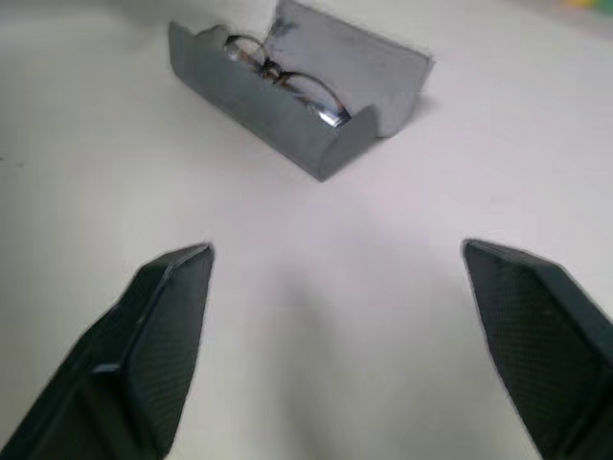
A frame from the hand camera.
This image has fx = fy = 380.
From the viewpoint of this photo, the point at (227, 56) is 0.246 meters away.
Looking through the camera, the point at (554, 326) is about 0.065 meters away.
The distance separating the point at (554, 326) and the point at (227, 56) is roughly 0.242 meters.
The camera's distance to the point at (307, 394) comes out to 0.142 meters.
